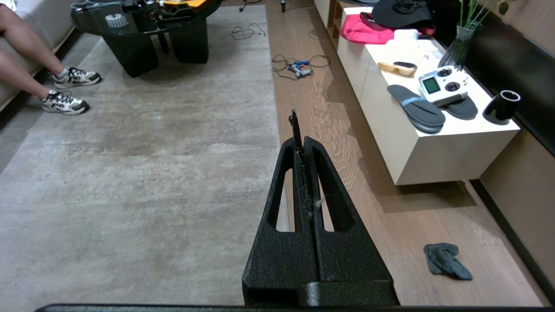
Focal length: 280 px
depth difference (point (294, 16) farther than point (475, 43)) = 132 cm
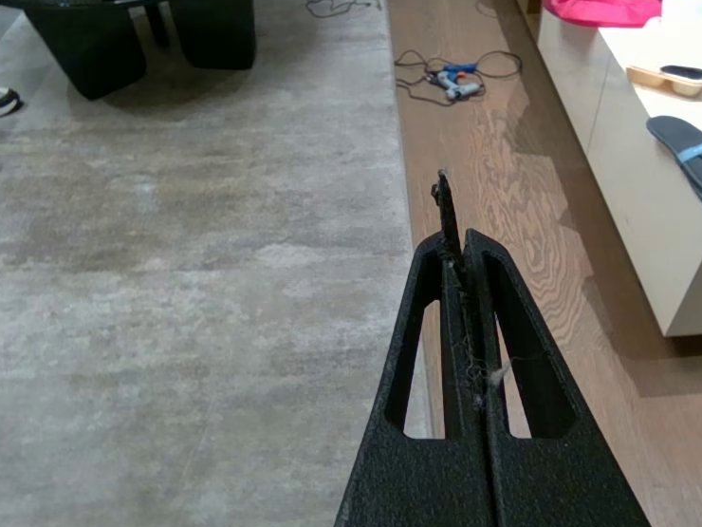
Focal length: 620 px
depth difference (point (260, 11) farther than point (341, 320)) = 101 cm
